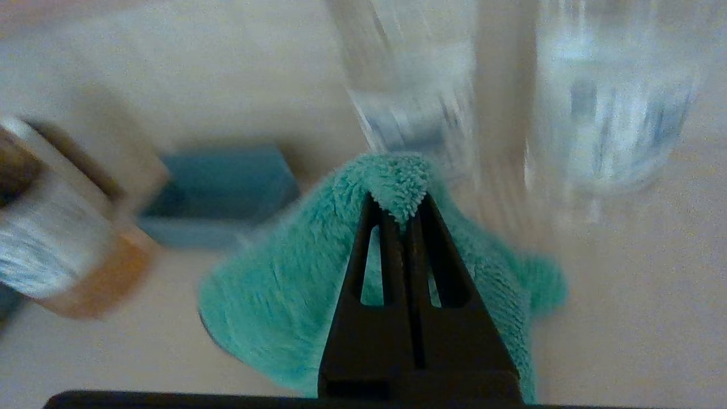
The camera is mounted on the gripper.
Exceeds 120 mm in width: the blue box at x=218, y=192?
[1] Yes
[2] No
[2] No

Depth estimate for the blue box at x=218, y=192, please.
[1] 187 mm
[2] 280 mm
[2] 280 mm

